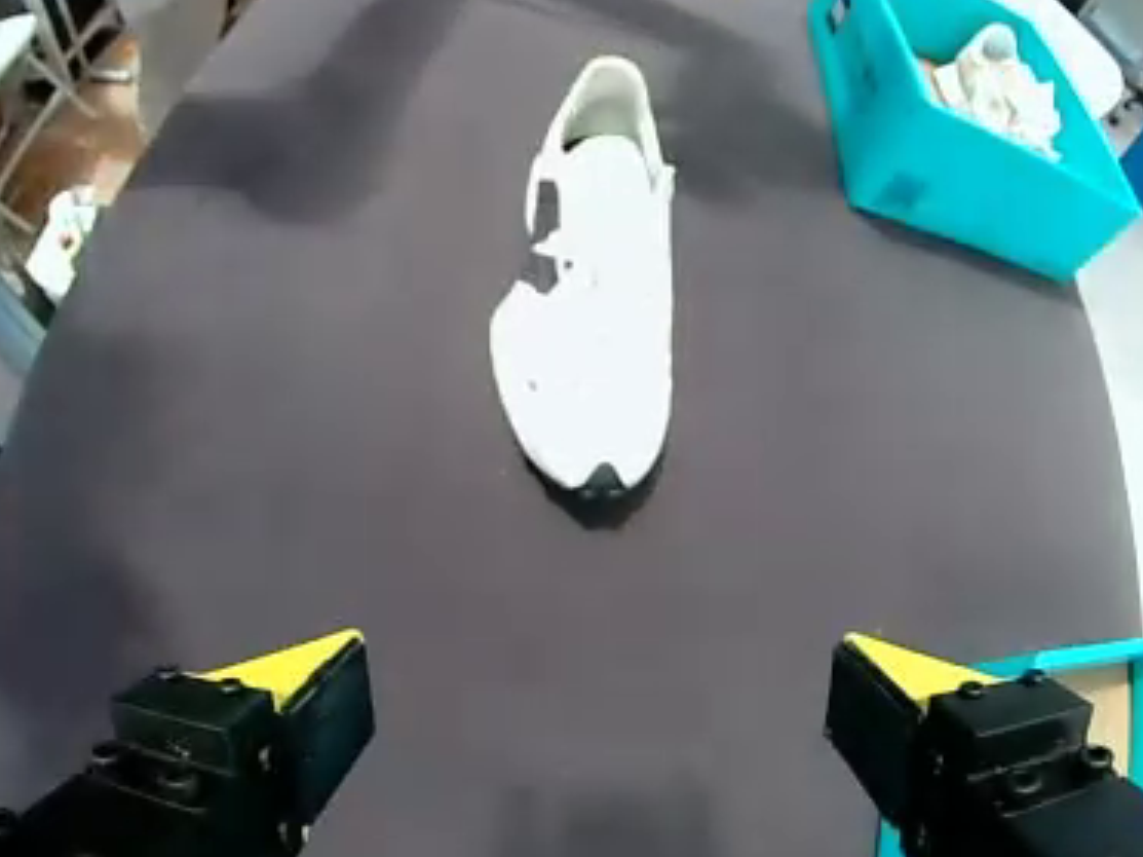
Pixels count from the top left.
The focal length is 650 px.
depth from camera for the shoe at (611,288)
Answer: 358 mm
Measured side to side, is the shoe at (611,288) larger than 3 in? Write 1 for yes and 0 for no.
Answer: 1
